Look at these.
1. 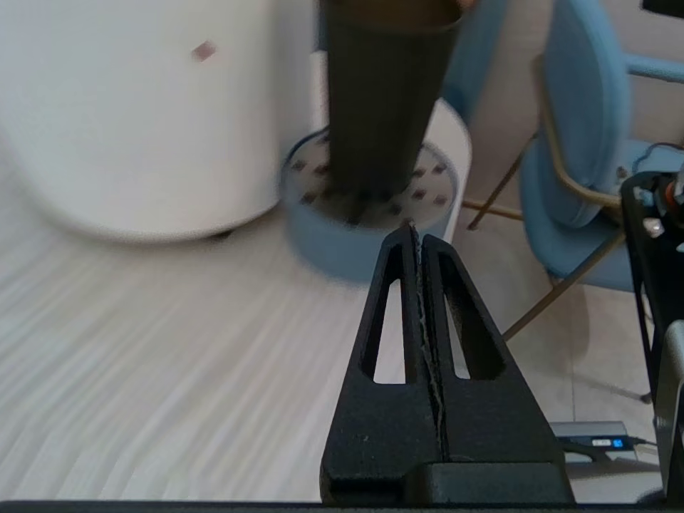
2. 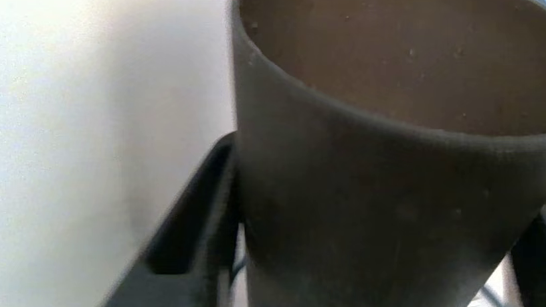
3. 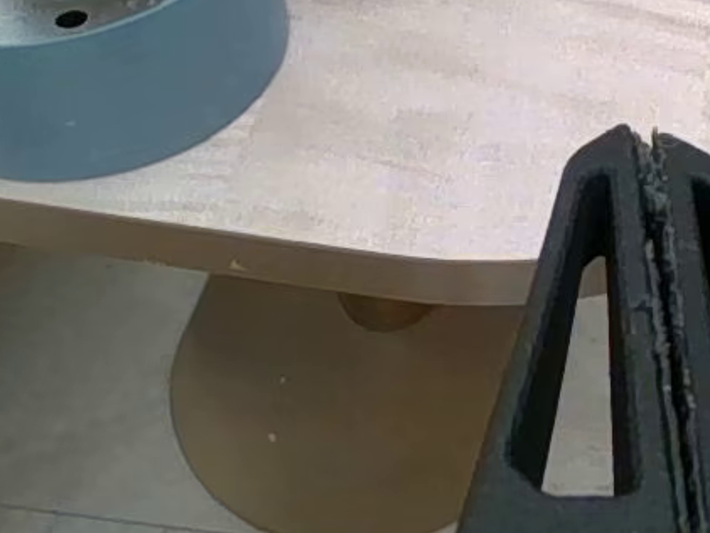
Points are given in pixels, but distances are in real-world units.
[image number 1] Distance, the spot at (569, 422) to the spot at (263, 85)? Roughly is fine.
Straight line: 40 inches.
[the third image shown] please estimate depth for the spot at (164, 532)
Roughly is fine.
The depth is 43 inches.
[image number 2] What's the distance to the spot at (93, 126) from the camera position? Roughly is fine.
Looks like 4 inches.
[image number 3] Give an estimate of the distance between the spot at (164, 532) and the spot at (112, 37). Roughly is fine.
Straight line: 34 inches.
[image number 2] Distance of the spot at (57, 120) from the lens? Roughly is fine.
3 inches, roughly.
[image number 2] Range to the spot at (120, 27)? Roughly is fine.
I'd say 4 inches.
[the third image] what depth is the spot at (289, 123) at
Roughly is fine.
13 inches or so.
